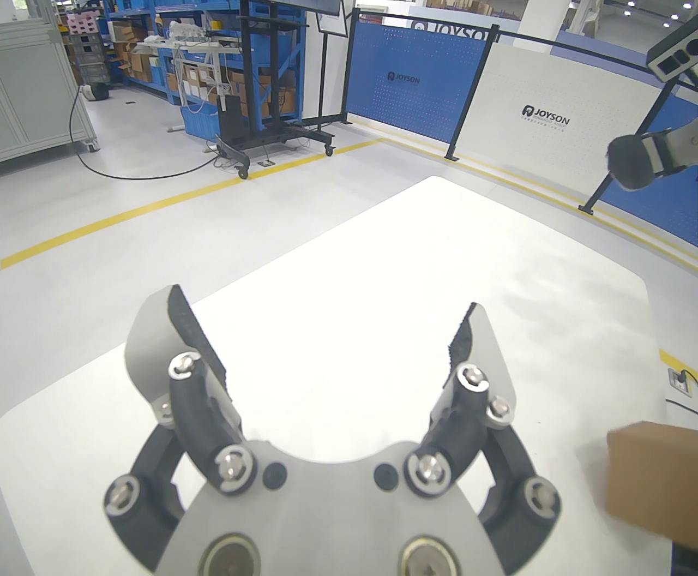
Prompt: How much more distant than pixel (x=444, y=315) is pixel (x=317, y=63)? Round it. Reply in plain English.
Response: Pixel (x=317, y=63) sits 2.3m further back.

Prompt: How far away does pixel (x=336, y=339) sit from the point where this was shot? Round it. Reply in plain English.
Response: The depth is 0.3m.

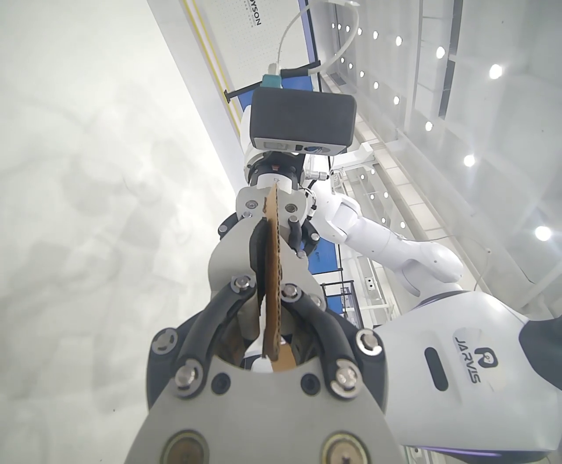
Prompt: How much more distant than pixel (x=91, y=321) is pixel (x=228, y=59)? Round it. Reply in plain English.
Response: Pixel (x=228, y=59) sits 2.2m further back.

Prompt: How far away does pixel (x=477, y=197) sit from the point where this was shot? Round it. Reply in plain English.
Response: The depth is 3.7m.

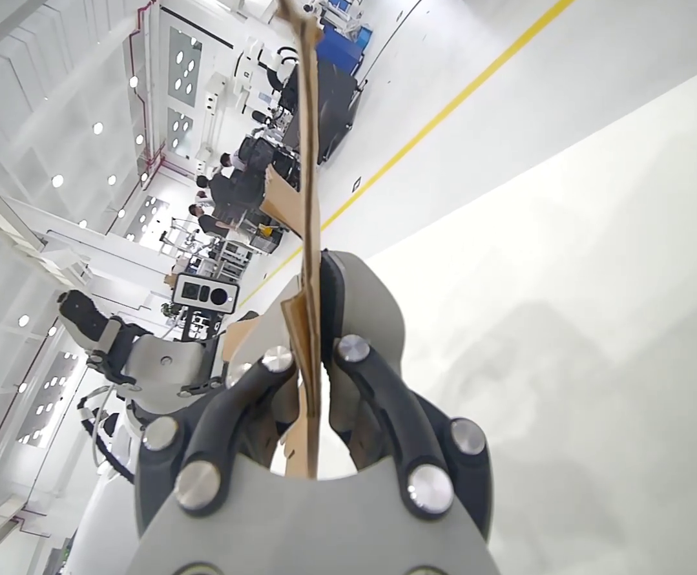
Prompt: How much more distant than pixel (x=527, y=259) is pixel (x=135, y=3)? Round it. Reply in plain English.
Response: Pixel (x=135, y=3) sits 3.4m further back.

Prompt: How far away does the cardboard sheet located at (x=310, y=171) sit from the point where this was shot? Round it. Reply in plain English.
Response: The depth is 0.1m.

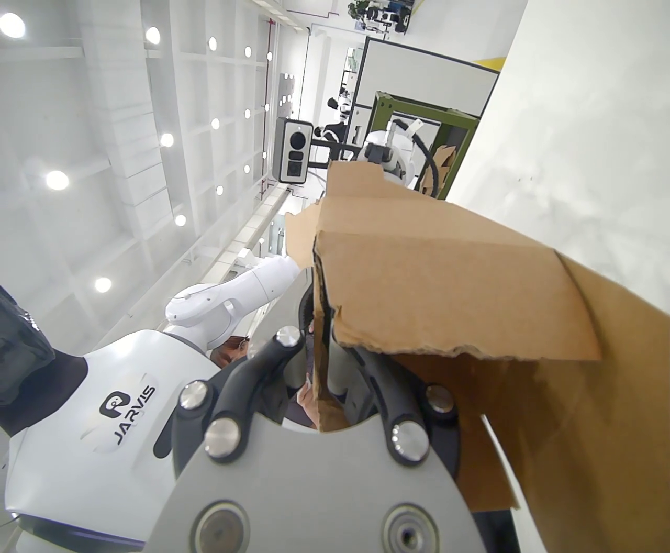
Prompt: How much more distant than pixel (x=465, y=54) is pixel (x=217, y=258)? Round it. Reply in plain English.
Response: Pixel (x=217, y=258) sits 4.0m further back.

Prompt: How far away does pixel (x=147, y=367) sit from the point where this was shot? Round it. Reply in plain English.
Response: The depth is 0.4m.

